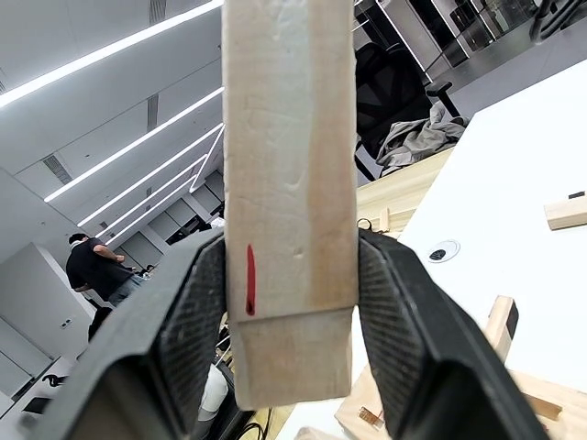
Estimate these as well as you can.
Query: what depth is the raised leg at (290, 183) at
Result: Its depth is about 8.2 cm.
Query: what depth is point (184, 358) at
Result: Its depth is about 6.1 cm.
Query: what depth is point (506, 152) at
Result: Its depth is about 58.5 cm.
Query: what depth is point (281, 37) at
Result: Its depth is about 8.2 cm.
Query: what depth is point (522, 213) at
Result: Its depth is about 42.9 cm.
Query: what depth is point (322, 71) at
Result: Its depth is about 8.3 cm.
